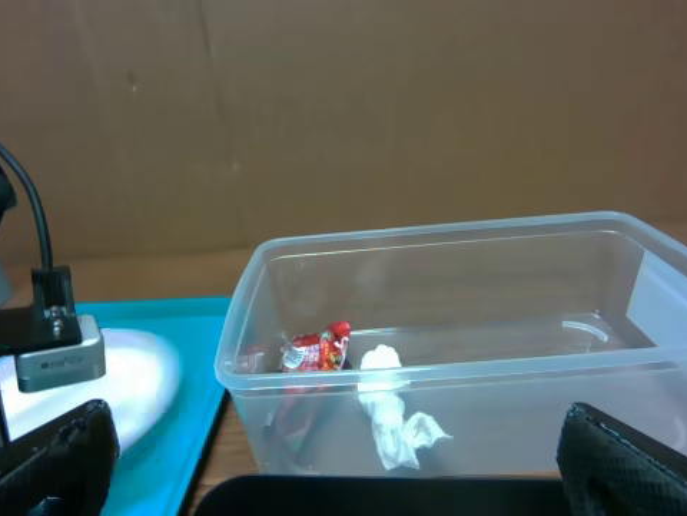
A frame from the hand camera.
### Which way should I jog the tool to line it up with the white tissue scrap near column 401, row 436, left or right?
right

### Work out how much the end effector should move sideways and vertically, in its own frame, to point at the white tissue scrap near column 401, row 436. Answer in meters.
right 0.039 meters / down 0.144 meters

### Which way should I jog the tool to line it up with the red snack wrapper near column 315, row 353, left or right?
left

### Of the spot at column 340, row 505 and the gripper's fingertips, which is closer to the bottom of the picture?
the spot at column 340, row 505

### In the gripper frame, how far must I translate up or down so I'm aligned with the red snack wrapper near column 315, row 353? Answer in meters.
down 0.164 meters

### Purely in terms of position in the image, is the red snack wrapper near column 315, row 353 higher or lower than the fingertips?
higher

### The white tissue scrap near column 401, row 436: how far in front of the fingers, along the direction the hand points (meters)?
0.138 meters

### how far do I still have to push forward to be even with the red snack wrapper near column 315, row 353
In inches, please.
9.8 inches

